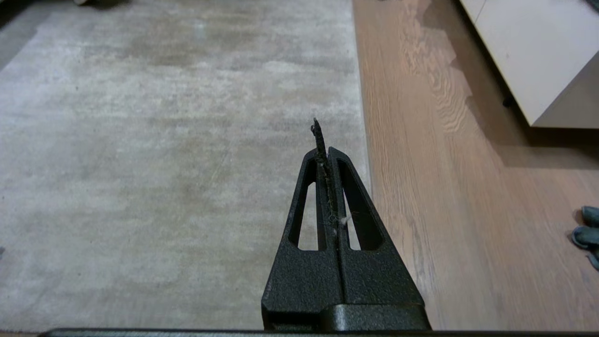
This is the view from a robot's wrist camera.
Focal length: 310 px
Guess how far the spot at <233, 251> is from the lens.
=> That's 30.5 inches.
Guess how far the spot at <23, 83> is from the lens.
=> That's 45.2 inches.
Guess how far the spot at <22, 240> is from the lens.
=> That's 31.1 inches.
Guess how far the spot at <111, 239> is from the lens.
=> That's 31.3 inches.
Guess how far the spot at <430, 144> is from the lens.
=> That's 38.8 inches.
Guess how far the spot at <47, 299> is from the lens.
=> That's 28.1 inches.
